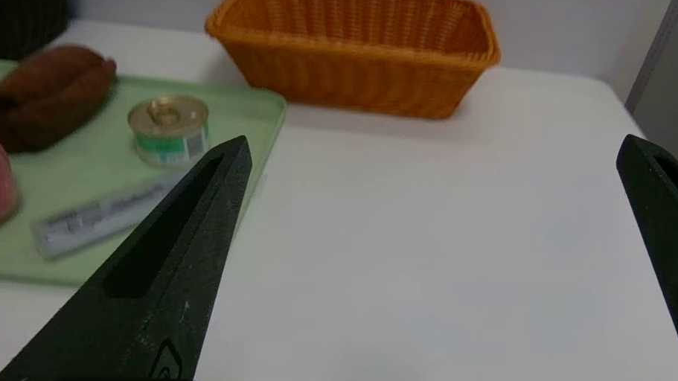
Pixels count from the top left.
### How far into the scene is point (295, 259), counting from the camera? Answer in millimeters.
Approximately 361 millimeters.

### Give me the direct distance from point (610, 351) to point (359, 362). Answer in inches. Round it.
It comes to 7 inches.

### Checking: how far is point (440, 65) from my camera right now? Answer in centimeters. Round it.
44 centimeters from the camera.

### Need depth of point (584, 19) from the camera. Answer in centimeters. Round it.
Estimated at 58 centimeters.

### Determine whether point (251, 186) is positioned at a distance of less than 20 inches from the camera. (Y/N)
Y

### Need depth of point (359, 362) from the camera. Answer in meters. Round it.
About 0.30 meters from the camera.

